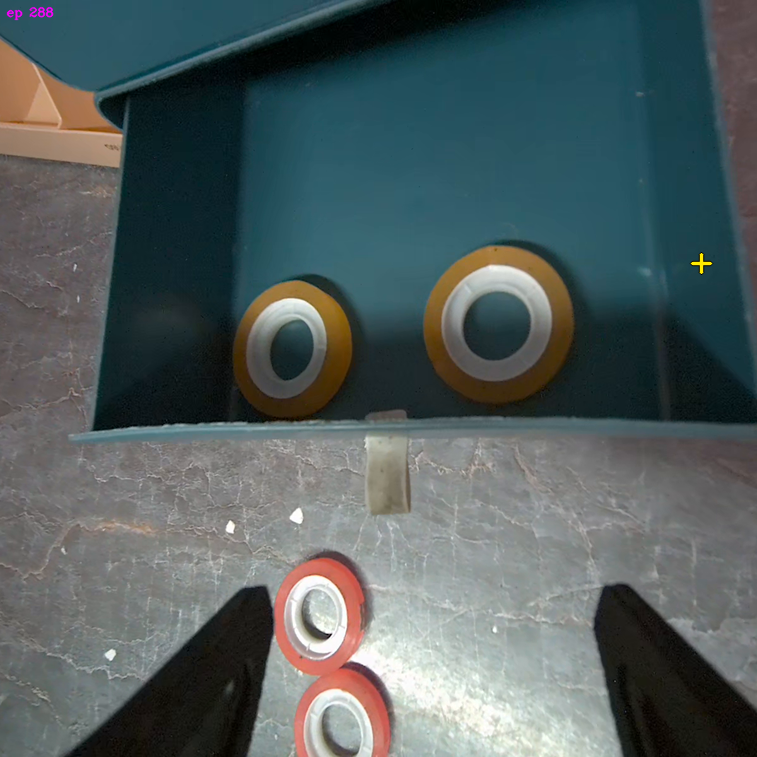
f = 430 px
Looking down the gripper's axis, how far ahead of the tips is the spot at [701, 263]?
4.8 centimetres
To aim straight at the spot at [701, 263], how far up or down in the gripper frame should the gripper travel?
up 6.2 centimetres
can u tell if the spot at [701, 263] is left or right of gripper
right
